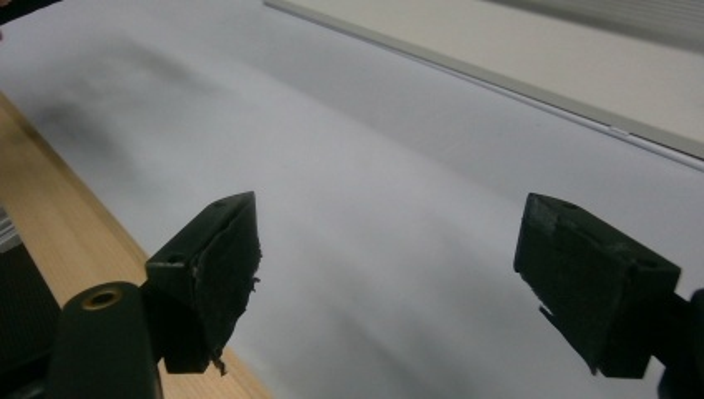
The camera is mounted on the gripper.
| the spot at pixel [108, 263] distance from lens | 8.8 inches |
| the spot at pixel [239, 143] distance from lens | 9.7 inches |
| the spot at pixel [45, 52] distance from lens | 14.1 inches |
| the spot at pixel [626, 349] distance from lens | 2.7 inches |
